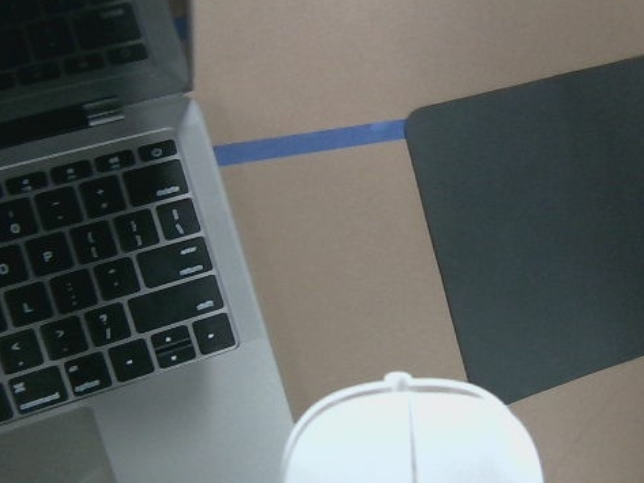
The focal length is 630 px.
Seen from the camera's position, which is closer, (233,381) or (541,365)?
(233,381)

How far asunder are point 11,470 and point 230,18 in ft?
0.760

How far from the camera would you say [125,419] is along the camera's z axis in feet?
0.968

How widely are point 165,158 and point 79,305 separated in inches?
3.03

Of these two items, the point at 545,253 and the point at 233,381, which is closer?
the point at 233,381

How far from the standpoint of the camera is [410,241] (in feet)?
1.074

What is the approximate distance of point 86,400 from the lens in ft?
0.959

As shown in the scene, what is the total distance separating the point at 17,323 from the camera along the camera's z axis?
288mm

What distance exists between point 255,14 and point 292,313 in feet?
0.483

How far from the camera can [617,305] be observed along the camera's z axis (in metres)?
0.347

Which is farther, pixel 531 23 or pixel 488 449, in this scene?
pixel 531 23

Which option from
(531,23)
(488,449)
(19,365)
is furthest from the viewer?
(531,23)

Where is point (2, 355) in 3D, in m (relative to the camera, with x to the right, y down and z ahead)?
(-0.141, 0.051, 0.287)

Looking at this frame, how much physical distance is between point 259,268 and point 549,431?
0.605 feet

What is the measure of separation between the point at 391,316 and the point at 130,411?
134 millimetres

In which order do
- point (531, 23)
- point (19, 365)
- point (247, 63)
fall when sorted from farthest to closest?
point (531, 23), point (247, 63), point (19, 365)

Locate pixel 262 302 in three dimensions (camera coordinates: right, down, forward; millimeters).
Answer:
(-29, 30, 314)

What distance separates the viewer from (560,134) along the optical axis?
341 millimetres

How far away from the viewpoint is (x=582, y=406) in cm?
34.4

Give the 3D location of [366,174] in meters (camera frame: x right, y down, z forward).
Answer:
(0.023, -0.034, 0.323)

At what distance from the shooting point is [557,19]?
0.342 metres

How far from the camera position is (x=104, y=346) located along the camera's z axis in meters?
0.294

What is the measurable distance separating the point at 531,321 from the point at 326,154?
5.67 inches
